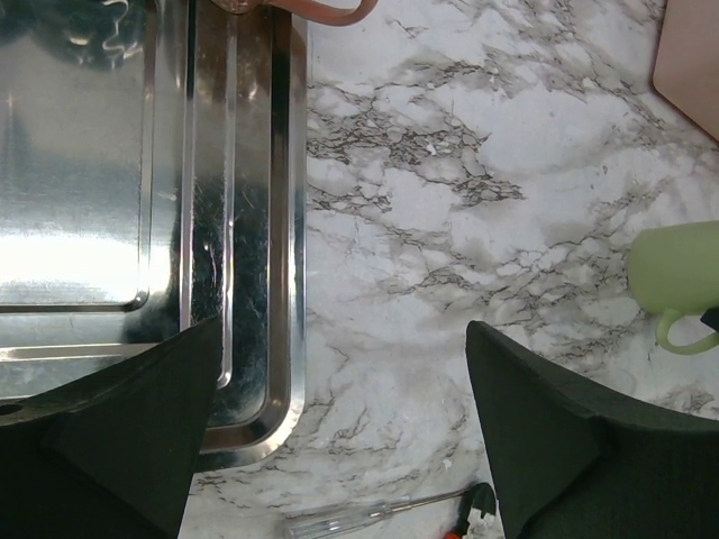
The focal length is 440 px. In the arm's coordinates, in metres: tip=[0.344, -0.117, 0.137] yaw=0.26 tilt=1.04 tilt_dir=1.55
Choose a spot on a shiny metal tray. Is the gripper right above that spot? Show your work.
Shiny metal tray: pixel (153, 117)
Spot straight below the gripper: (263, 327)
Offset right in the picture ≈ -0.064 m
Offset up in the picture ≈ 0.115 m
Picture right, in the arm's axes = (cos(yaw), sin(yaw)) = (cos(0.26), sin(0.26)) = (0.966, 0.257)
Picture up, in the arm's axes = (-sin(yaw), cos(yaw)) = (-0.257, 0.966)
Move = offset right · picture right + offset up · picture up = -0.064 · (0.966, 0.257) + 0.115 · (-0.257, 0.966) = (-0.091, 0.095) m
Goal = tip + move = (0.344, -0.117) + (-0.091, 0.095) = (0.253, -0.022) m
Length of the move = √((-0.091)² + 0.095²) = 0.132 m
Lined up (within 0.02 m)? 0.132 ≥ 0.02, so no
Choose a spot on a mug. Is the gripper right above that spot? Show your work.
Mug: pixel (672, 264)
Spot straight below the gripper: (263, 327)
Offset right in the picture ≈ 0.329 m
Offset up in the picture ≈ 0.050 m
Picture right, in the arm's axes = (cos(yaw), sin(yaw)) = (cos(0.26), sin(0.26)) = (0.966, 0.257)
Picture up, in the arm's axes = (-sin(yaw), cos(yaw)) = (-0.257, 0.966)
Move = offset right · picture right + offset up · picture up = 0.329 · (0.966, 0.257) + 0.050 · (-0.257, 0.966) = (0.305, 0.133) m
Goal = tip + move = (0.344, -0.117) + (0.305, 0.133) = (0.649, 0.016) m
Length of the move = √(0.305² + 0.133²) = 0.333 m
Lined up (within 0.02 m)? 0.333 ≥ 0.02, so no
